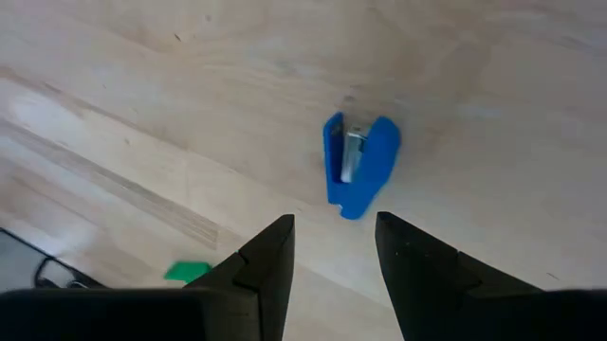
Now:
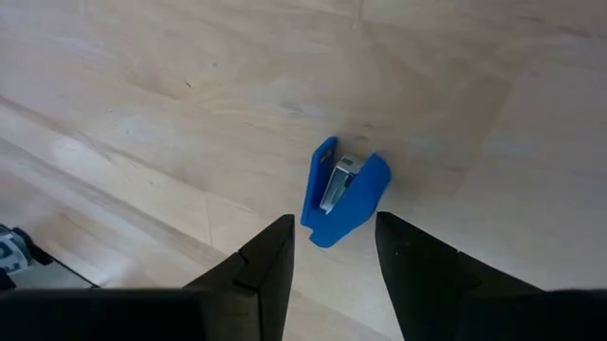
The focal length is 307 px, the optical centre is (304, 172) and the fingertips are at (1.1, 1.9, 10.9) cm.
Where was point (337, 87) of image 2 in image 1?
[332, 47]
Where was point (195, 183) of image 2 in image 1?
[178, 142]
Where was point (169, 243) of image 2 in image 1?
[142, 208]
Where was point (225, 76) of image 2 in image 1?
[218, 30]
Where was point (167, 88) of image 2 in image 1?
[154, 41]
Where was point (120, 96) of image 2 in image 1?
[100, 46]
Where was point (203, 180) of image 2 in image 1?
[188, 140]
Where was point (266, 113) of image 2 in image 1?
[260, 70]
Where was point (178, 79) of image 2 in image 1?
[168, 31]
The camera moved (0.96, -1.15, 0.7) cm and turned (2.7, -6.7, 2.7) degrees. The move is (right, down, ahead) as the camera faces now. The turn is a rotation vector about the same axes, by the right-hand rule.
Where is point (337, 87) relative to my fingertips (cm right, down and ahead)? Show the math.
In image 1: (332, 47)
Lens distortion: small
Without the rotation = (332, 47) rotated by (-2.7, 6.7, -2.7) degrees = (362, 60)
Shift in y = 60 − 87 = -27 px
Pixels from centre = 60 − 172 = -112 px
Depth = (focal length × move down − pixels from centre × move ahead) ÷ shift = (307 × (-1.15) − (-112) × 0.7) ÷ (-27) = (-353.05 − (-78.4)) ÷ (-27) = -274.65 ÷ (-27) = 10.2 cm
Right of the camera = (x − centre x) × depth ÷ focal length = (337 − 304) × 10.2 ÷ 307 = 1.1 cm
Down from the camera = (y − centre y) × depth ÷ focal length = (87 − 172) × 10.2 ÷ 307 = -2.8 cm
Offset = (right, down, depth) − fingertips = (1.1, -2.8, 10.2) − (1.1, 1.9, 10.9) = (0.0, -4.7, -0.7) cm
Between the fingers? no
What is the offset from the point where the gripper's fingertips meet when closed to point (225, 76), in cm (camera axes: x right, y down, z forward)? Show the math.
In image 1: (218, 30)
Lens distortion: small
Without the rotation = (218, 30) rotated by (-2.7, 6.7, -2.7) degrees = (251, 54)
Shift in x = 251 − 225 = 26 px
Pixels from centre = 251 − 304 = -53 px
Depth = (focal length × move right − pixels from centre × move ahead) ÷ shift = (307 × 0.96 − (-53) × 0.7) ÷ 26 = (294.72 − (-37.1)) ÷ 26 = 331.82 ÷ 26 = 12.8 cm
Right of the camera = (x − centre x) × depth ÷ focal length = (225 − 304) × 12.8 ÷ 307 = -3.3 cm
Down from the camera = (y − centre y) × depth ÷ focal length = (76 − 172) × 12.8 ÷ 307 = -4.0 cm
Offset = (right, down, depth) − fingertips = (-3.3, -4.0, 12.8) − (1.1, 1.9, 10.9) = (-4.4, -5.9, 1.9) cm
Between the fingers? no
